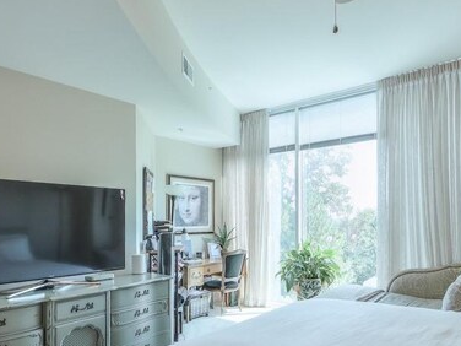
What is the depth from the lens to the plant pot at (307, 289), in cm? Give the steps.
Edges: (295, 288), (322, 288)
Real size parallel to the image plane ≈ 32.7 cm
Apparent size = 322 - 295 = 27 px
Focal length ≈ 350 px
Depth = focal length * real size / apparent size = 350 * 32.7 / 27 = 423.9 cm
